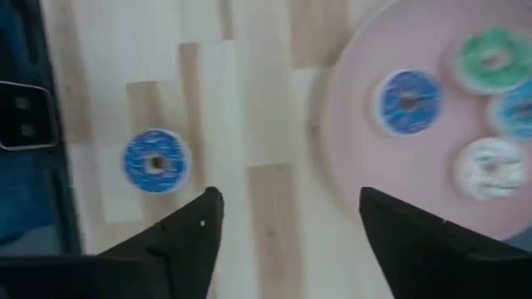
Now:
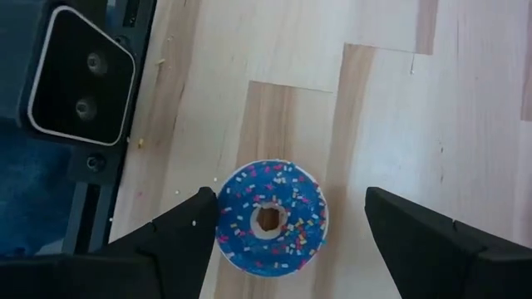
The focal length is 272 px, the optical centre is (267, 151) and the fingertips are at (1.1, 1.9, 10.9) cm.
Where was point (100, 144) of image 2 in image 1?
[45, 146]
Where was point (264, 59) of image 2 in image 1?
[131, 67]
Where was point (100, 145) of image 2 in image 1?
[46, 147]
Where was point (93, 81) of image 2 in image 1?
[25, 113]
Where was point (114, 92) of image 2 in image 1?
[41, 115]
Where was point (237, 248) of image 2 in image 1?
[140, 181]
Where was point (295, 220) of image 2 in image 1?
[166, 159]
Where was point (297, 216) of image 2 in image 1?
[167, 156]
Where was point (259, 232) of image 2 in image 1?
[151, 170]
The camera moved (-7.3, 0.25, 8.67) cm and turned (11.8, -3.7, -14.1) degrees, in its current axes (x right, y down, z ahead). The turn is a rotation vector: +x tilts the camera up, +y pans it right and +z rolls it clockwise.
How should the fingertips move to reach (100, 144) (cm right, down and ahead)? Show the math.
Same point in image 1: (45, 146)
Lens distortion: small, but the point shifts too little to triangulate reliably
Depth ≈ 10.7 cm
Right of the camera = (x - centre x) × depth / focal length = (100 - 267) × 10.7 / 272 = -6.6 cm
Down from the camera = (y - centre y) × depth / focal length = (144 - 151) × 10.7 / 272 = -0.3 cm
Offset = (right, down, depth) - fingertips = (-6.6, -0.3, 10.7) - (1.1, 1.9, 10.9) = (-7.7, -2.2, -0.2) cm
Between the fingers? no
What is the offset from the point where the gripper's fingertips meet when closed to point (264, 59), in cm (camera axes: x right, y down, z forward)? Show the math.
Same point in image 1: (131, 67)
Lens distortion: small
Without the rotation = (131, 67) rotated by (-11.8, 3.7, 14.1) degrees = (174, 101)
Parallax in x = 174 - 264 = -90 px
Pixels from centre = 174 - 267 = -93 px
Depth = (focal length × move right - pixels from centre × move ahead) / parallax = (272 × (-7.3) - (-93) × 8.67) / (-90) = (-1985.6 - (-806.31)) / (-90) = -1179.29 / (-90) = 13.1 cm
Right of the camera = (x - centre x) × depth / focal length = (264 - 267) × 13.1 / 272 = -0.1 cm
Down from the camera = (y - centre y) × depth / focal length = (59 - 151) × 13.1 / 272 = -4.4 cm
Offset = (right, down, depth) - fingertips = (-0.1, -4.4, 13.1) - (1.1, 1.9, 10.9) = (-1.2, -6.3, 2.2) cm
Between the fingers? no
